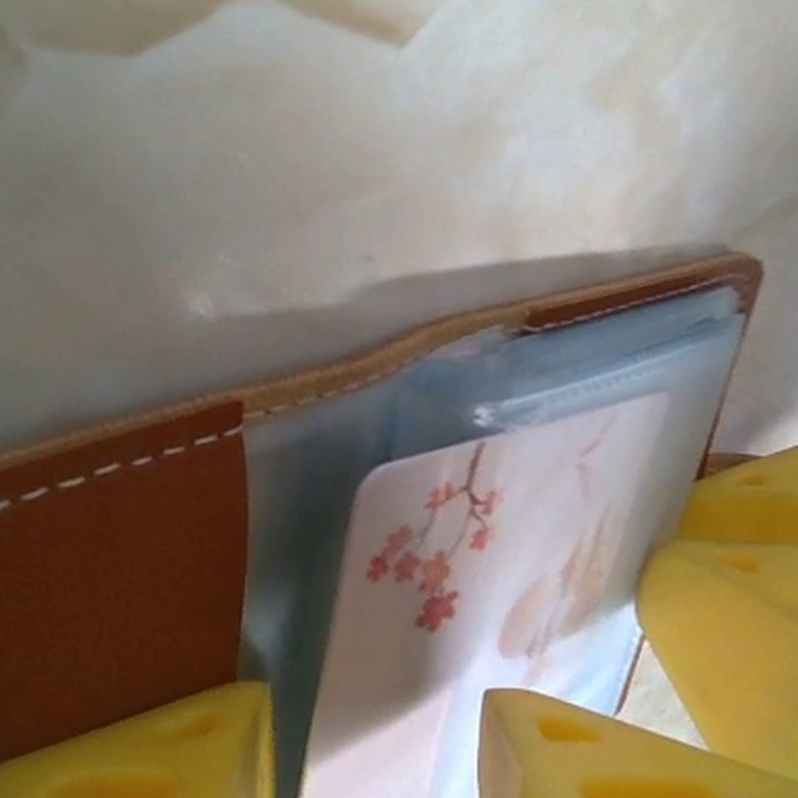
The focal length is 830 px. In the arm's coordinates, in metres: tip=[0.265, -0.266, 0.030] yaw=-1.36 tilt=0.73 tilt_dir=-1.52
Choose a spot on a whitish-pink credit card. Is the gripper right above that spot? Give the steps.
Whitish-pink credit card: at (492, 545)
Where the gripper would land: (371, 718)
Offset right in the picture: about 0.018 m
Offset up in the picture: about 0.017 m
Picture right, in the arm's axes = (cos(yaw), sin(yaw)) = (cos(-1.36), sin(-1.36)) = (0.209, -0.978)
Picture up, in the arm's axes = (-sin(yaw), cos(yaw)) = (0.978, 0.209)
Move = offset right * picture right + offset up * picture up = 0.018 * (0.209, -0.978) + 0.017 * (0.978, 0.209) = (0.020, -0.014) m
Target = tip + move = (0.265, -0.266) + (0.020, -0.014) = (0.285, -0.280) m
Length of the move = sqrt(0.020^2 + (-0.014)^2) = 0.024 m
Lined up (within 0.02 m)? 0.024 >= 0.02, so no
